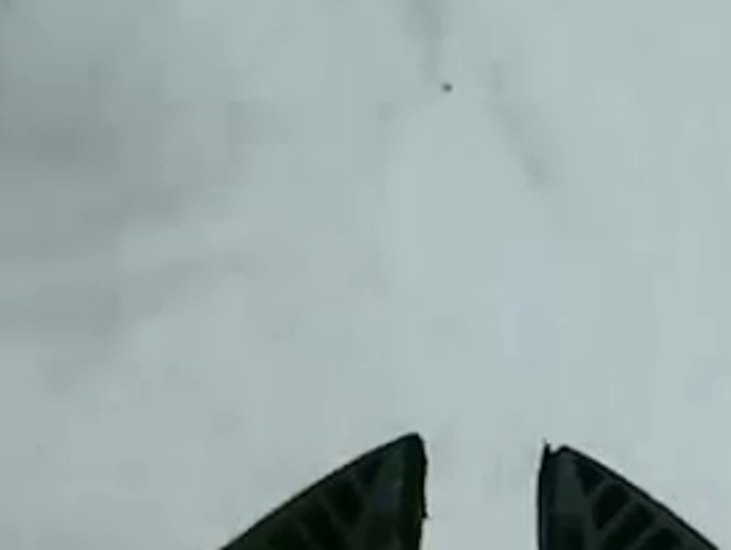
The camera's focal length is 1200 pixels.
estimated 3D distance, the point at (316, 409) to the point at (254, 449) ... 1.2 centimeters.
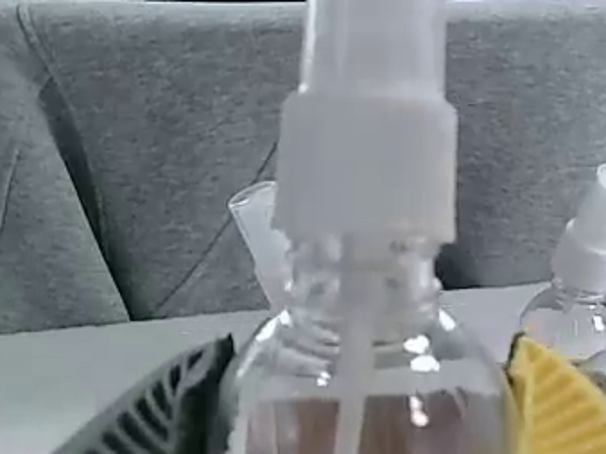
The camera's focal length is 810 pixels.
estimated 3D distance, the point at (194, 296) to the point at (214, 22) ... 16.4 centimeters.
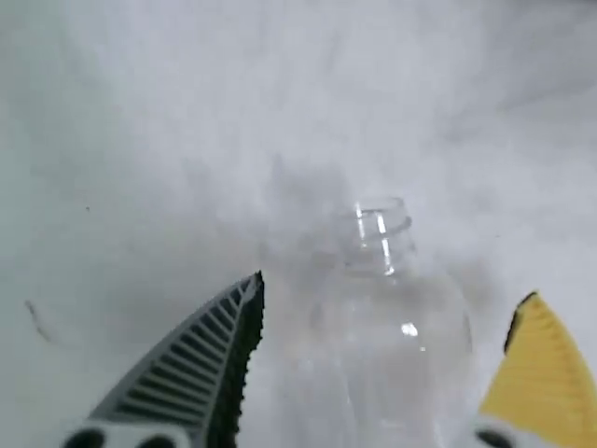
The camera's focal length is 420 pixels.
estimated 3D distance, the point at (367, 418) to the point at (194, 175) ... 9.8 centimeters.
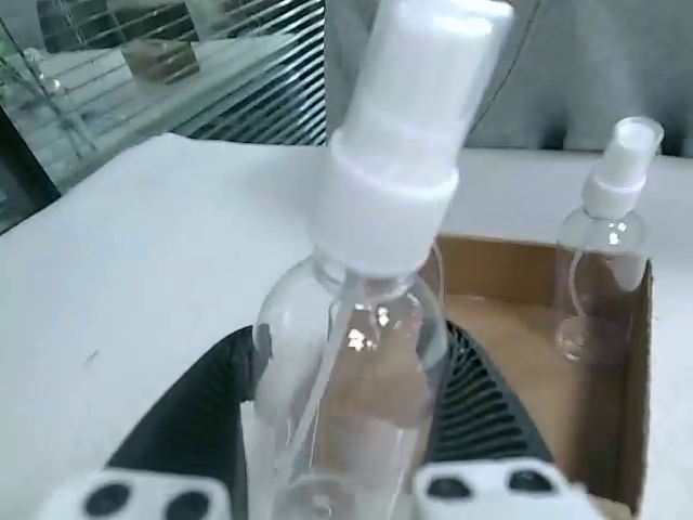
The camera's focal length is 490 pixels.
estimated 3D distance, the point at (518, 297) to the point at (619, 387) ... 8.4 centimeters.
